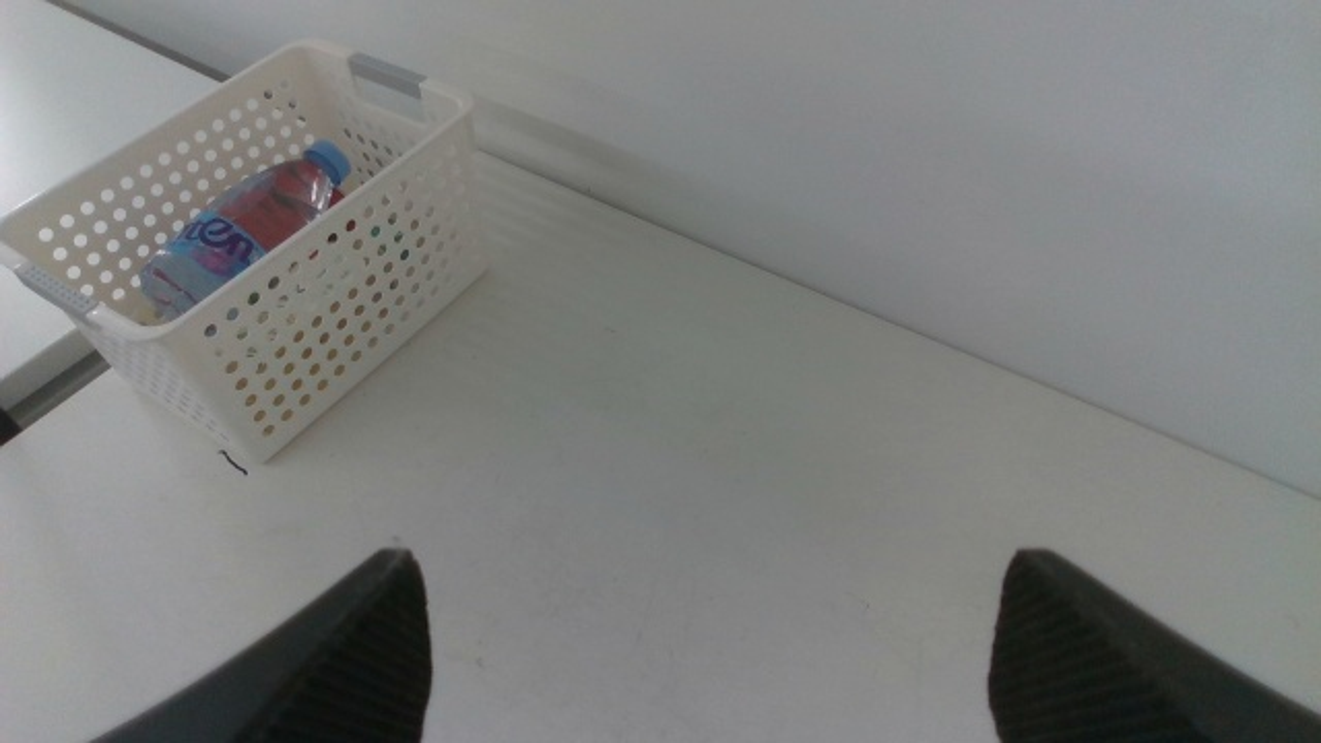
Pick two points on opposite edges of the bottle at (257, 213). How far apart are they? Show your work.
Actual size: about 16.3 cm
Opposite edges: (145, 294), (342, 154)
Apparent size = sqrt((342 - 145)^2 + (294 - 154)^2) = 242 px
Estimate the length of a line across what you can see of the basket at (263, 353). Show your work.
Actual size: about 21.3 cm
Opposite edges: (180, 114), (387, 356)
Apparent size = sqrt((387 - 180)^2 + (356 - 114)^2) = 318 px
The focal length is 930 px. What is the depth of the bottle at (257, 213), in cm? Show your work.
Distance from the camera = focal length * actual size / apparent size = 930 * 16.3 / 242 = 62.6 cm
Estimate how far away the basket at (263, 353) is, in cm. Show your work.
Distance from the camera = focal length * actual size / apparent size = 930 * 21.3 / 318 = 62.3 cm
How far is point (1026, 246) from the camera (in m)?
0.585
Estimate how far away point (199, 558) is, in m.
0.582
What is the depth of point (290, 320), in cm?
57.4
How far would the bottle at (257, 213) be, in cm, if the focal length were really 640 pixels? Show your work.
Distance from the camera = focal length * actual size / apparent size = 640 * 16.3 / 242 = 43.1 cm
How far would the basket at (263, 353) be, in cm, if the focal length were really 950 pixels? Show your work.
Distance from the camera = focal length * actual size / apparent size = 950 * 21.3 / 318 = 63.6 cm
